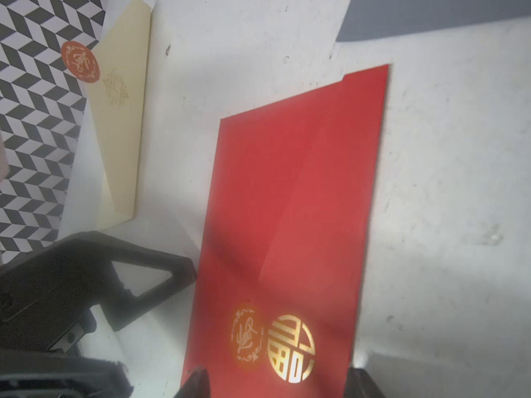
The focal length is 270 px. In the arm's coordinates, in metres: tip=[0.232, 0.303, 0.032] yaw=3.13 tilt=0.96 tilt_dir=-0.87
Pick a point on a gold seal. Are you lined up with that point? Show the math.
Gold seal: pixel (288, 329)
Going straight down, the gripper lands at: (301, 367)
Offset right in the picture ≈ -0.006 m
Offset up in the picture ≈ 0.013 m
Picture right, in the arm's axes = (cos(yaw), sin(yaw)) = (cos(3.13), sin(3.13)) = (-1.000, 0.012)
Picture up, in the arm's axes = (-sin(yaw), cos(yaw)) = (-0.012, -1.000)
Move = offset right × picture right + offset up × picture up = -0.006 × (-1.000, 0.012) + 0.013 × (-0.012, -1.000) = (0.006, -0.013) m
Goal = tip + move = (0.232, 0.303) + (0.006, -0.013) = (0.238, 0.290) m
Distance to move = √(0.006² + (-0.013)²) = 0.014 m
Lined up (within 0.02 m)? 0.014 < 0.02, so yes
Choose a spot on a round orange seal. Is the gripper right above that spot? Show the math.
Round orange seal: pixel (80, 60)
Going straight down, the gripper lands at: (301, 367)
Offset right in the picture ≈ -0.170 m
Offset up in the picture ≈ 0.200 m
Picture right, in the arm's axes = (cos(yaw), sin(yaw)) = (cos(3.13), sin(3.13)) = (-1.000, 0.012)
Picture up, in the arm's axes = (-sin(yaw), cos(yaw)) = (-0.012, -1.000)
Move = offset right × picture right + offset up × picture up = -0.170 × (-1.000, 0.012) + 0.200 × (-0.012, -1.000) = (0.168, -0.202) m
Goal = tip + move = (0.232, 0.303) + (0.168, -0.202) = (0.400, 0.101) m
Distance to move = √(0.168² + (-0.202)²) = 0.263 m
Lined up (within 0.02 m)? 0.263 ≥ 0.02, so no
